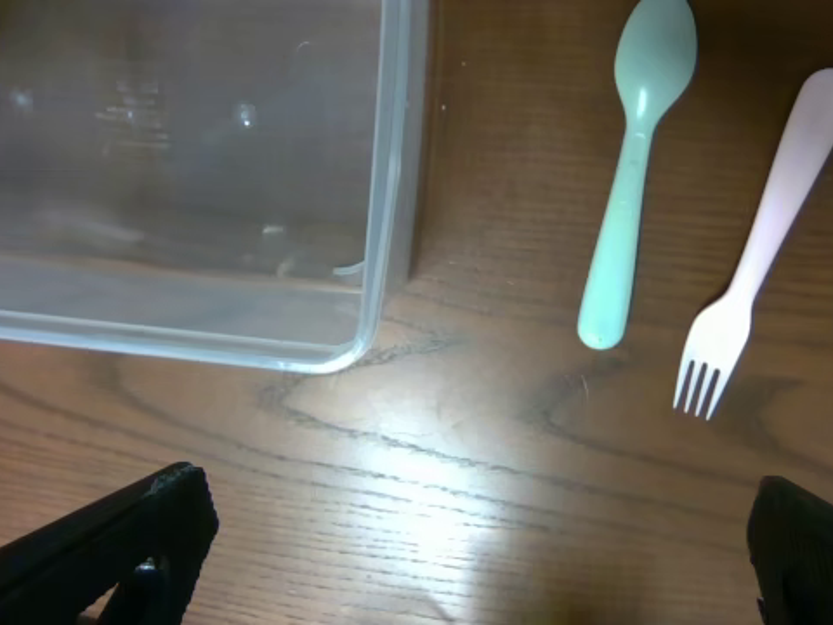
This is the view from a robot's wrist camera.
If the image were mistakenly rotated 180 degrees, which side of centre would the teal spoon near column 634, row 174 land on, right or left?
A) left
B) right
A
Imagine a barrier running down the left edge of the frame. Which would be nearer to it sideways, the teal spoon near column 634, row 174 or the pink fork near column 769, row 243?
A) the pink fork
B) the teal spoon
B
